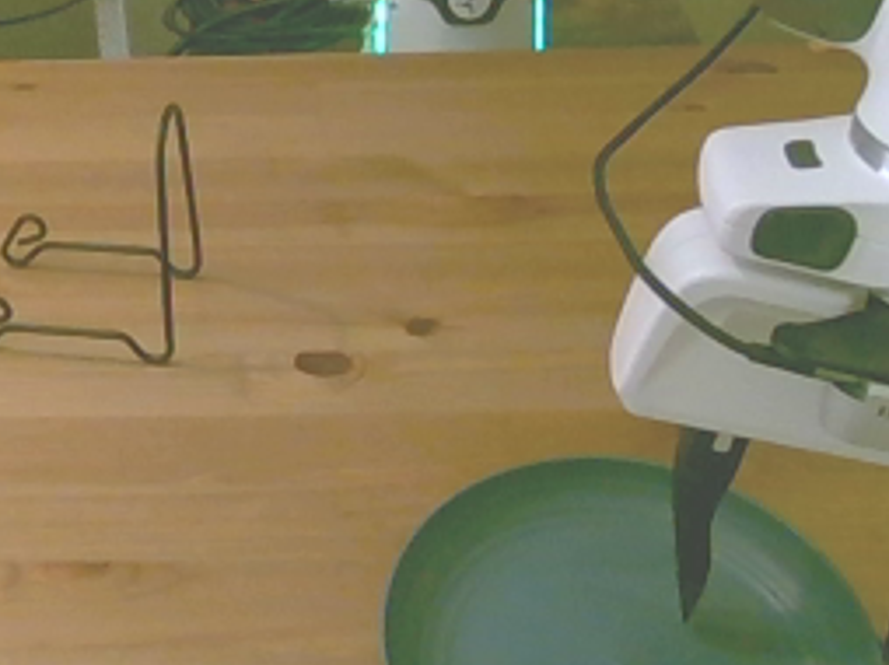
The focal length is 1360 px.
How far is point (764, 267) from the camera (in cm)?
46.2
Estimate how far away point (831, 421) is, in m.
0.491
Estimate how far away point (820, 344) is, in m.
0.482
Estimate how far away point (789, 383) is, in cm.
48.8
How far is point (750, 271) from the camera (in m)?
0.463
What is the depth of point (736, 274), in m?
0.465
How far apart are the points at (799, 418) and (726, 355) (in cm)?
3.7
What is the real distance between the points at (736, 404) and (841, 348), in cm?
4.2
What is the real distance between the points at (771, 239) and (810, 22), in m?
0.082
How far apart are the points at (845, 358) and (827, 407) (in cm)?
2.1
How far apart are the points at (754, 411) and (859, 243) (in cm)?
8.4
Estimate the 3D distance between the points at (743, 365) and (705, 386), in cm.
1.6
